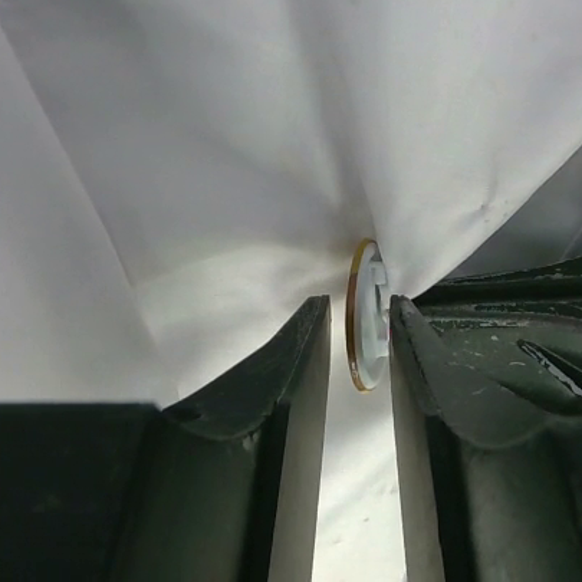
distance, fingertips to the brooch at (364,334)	10 millimeters
